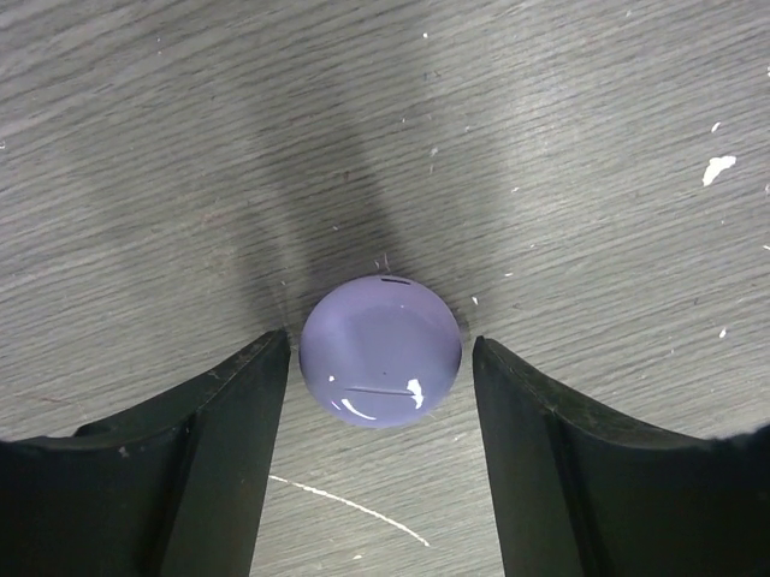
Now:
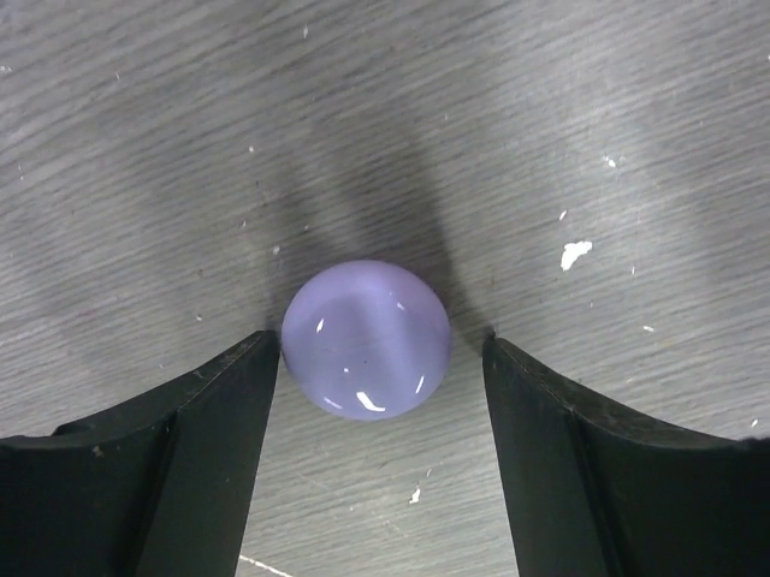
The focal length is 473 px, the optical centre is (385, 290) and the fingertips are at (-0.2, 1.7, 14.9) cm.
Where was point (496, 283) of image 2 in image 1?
[640, 196]
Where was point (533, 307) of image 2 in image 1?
[668, 222]
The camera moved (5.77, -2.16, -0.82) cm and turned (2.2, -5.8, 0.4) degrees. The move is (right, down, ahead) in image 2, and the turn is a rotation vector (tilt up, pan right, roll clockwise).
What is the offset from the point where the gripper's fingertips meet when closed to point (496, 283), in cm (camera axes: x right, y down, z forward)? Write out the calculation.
In image 1: (640, 196)
Lens distortion: small
Without the rotation = (640, 196) rotated by (-2.2, 5.8, -0.4) degrees = (703, 207)
Shift in x = 703 - 496 = 207 px
Pixels from centre = 703 - 385 = 318 px
Depth = (focal length * move right - pixels from centre * move ahead) / shift = (473 * 5.77 - 318 * (-0.82)) / 207 = (2729.21 - (-260.76)) / 207 = 2989.97 / 207 = 14.4 cm
Right of the camera = (x - centre x) * depth / focal length = (496 - 385) * 14.4 / 473 = 3.4 cm
Down from the camera = (y - centre y) * depth / focal length = (283 - 290) * 14.4 / 473 = -0.2 cm
From the fingertips = (right, down, depth) - fingertips = (3.4, -0.2, 14.4) - (-0.2, 1.7, 14.9) = (3.6, -1.9, -0.5) cm
Between the fingers? maybe
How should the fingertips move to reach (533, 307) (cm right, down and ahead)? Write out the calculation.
In image 1: (668, 222)
Lens distortion: small
Without the rotation = (668, 222) rotated by (-2.2, 5.8, -0.4) degrees = (735, 234)
Shift in x = 735 - 533 = 202 px
Pixels from centre = 735 - 385 = 350 px
Depth = (focal length * move right - pixels from centre * move ahead) / shift = (473 * 5.77 - 350 * (-0.82)) / 202 = (2729.21 - (-287)) / 202 = 3016.21 / 202 = 14.9 cm
Right of the camera = (x - centre x) * depth / focal length = (533 - 385) * 14.9 / 473 = 4.7 cm
Down from the camera = (y - centre y) * depth / focal length = (307 - 290) * 14.9 / 473 = 0.5 cm
From the fingertips = (right, down, depth) - fingertips = (4.7, 0.5, 14.9) - (-0.2, 1.7, 14.9) = (4.9, -1.2, 0.0) cm
Between the fingers? maybe
